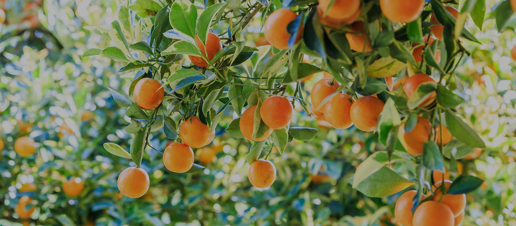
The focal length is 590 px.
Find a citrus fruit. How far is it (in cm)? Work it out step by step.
Position in the image: (366, 113)
Edge pixels: (359, 129), (373, 96)
Size in the image = √((373 - 359)² + (129 - 96)²) = 36 px
Physical size ≈ 5.6 cm
Depth = focal length · physical size / size in the image = 590 · 5.6 / 36 = 91.8 cm
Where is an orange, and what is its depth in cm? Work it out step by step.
Position in the image: (337, 21)
Edge pixels: (319, 18), (360, 16)
Size in the image = √((360 - 319)² + (18 - 16)²) = 41 px
Physical size ≈ 5.8 cm
Depth = focal length · physical size / size in the image = 590 · 5.8 / 41 = 83.5 cm
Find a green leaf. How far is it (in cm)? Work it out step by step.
Position in the image: (383, 183)
Edge pixels: (353, 187), (413, 181)
Size in the image = √((413 - 353)² + (187 - 181)²) = 60 px
Physical size ≈ 10.3 cm
Depth = focal length · physical size / size in the image = 590 · 10.3 / 60 = 101.3 cm
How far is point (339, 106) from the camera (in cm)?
99.8
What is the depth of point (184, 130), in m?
1.16
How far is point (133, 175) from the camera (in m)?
1.18
